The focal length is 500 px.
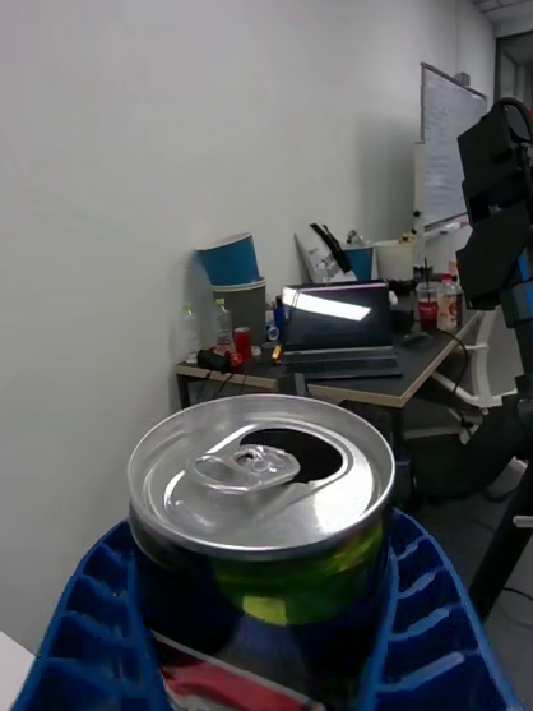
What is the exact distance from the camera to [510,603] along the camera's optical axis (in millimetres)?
1643

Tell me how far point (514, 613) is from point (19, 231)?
1840 millimetres

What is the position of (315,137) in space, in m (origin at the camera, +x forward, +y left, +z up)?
(2.330, -0.229, 1.018)

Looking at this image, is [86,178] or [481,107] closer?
[86,178]

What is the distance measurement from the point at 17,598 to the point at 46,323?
714 mm

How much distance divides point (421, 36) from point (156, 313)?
307.4 cm

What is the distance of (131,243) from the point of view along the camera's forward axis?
1488 mm

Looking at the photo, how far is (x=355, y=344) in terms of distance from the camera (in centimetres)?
164.3

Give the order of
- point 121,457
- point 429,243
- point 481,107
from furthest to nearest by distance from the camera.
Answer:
point 481,107 > point 429,243 > point 121,457

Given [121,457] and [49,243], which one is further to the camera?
[121,457]

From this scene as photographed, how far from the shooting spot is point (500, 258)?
0.367 m

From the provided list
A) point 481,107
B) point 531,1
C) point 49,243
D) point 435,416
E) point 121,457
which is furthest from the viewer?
point 531,1

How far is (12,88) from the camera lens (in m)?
1.149

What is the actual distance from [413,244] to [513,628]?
1.622m

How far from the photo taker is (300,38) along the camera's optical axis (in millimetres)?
2151

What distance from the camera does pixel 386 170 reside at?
3.084 meters

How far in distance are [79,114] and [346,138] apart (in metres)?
1.656

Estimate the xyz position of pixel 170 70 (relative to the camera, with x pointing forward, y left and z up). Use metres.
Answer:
(1.551, 0.301, 0.892)

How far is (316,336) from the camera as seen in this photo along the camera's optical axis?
5.422 ft

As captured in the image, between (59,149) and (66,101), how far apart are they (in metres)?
0.130

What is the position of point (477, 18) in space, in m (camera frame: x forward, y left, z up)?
(4.636, -1.971, 3.146)

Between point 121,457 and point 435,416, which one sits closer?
point 121,457

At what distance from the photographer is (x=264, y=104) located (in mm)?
1978
